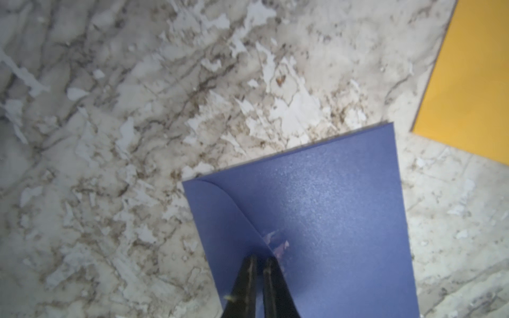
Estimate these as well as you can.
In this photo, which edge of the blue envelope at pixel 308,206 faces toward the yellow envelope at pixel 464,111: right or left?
right
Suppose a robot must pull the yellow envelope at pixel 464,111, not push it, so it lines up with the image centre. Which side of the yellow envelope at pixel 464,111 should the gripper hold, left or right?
left
